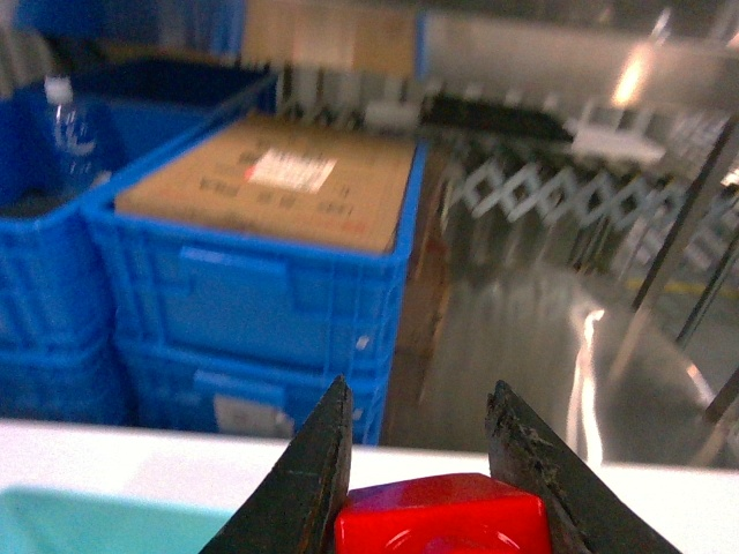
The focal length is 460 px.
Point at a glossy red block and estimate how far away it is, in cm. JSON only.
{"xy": [439, 516], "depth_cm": 7.0}
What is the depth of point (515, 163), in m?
1.350
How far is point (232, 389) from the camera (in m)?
0.517
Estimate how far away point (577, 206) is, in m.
1.388
